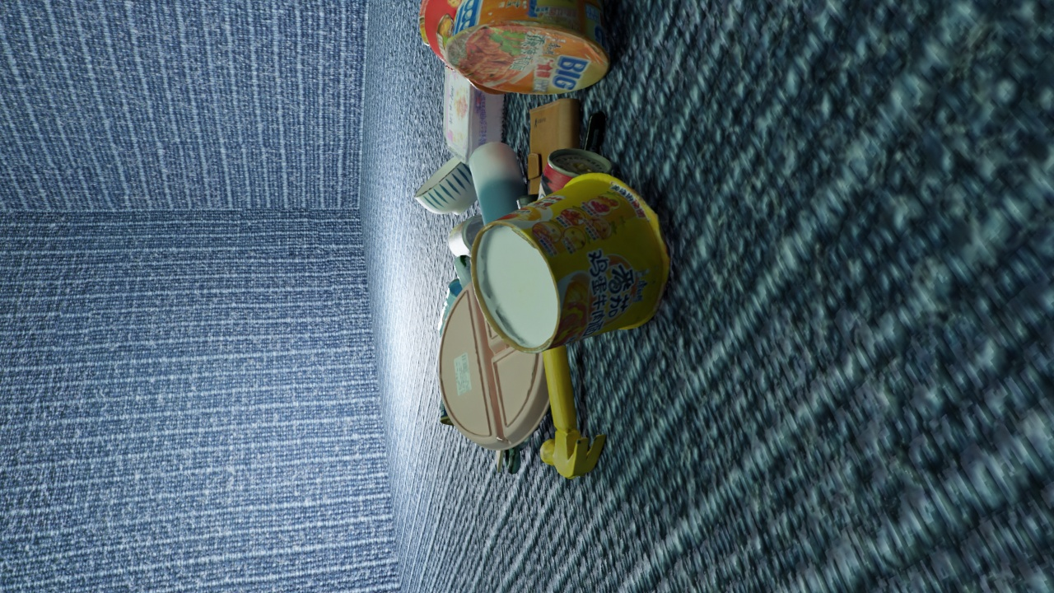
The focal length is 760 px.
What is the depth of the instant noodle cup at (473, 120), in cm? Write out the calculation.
Edge pixels: (467, 79), (463, 162)
Actual size ≈ 12.1 cm
Size in pixels = √((467 - 463)² + (162 - 79)²) = 83 px
Distance from the camera = focal length · actual size / size in pixels = 760 · 12.1 / 83 = 110.8 cm
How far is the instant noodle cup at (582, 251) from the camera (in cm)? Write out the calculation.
Edge pixels: (475, 292), (662, 235)
Actual size ≈ 15.9 cm
Size in pixels = √((662 - 475)² + (292 - 235)²) = 195 px
Distance from the camera = focal length · actual size / size in pixels = 760 · 15.9 / 195 = 62.0 cm
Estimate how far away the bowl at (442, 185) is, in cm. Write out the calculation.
Edge pixels: (424, 207), (467, 167)
Actual size ≈ 9.3 cm
Size in pixels = √((467 - 424)² + (207 - 167)²) = 59 px
Distance from the camera = focal length · actual size / size in pixels = 760 · 9.3 / 59 = 119.8 cm
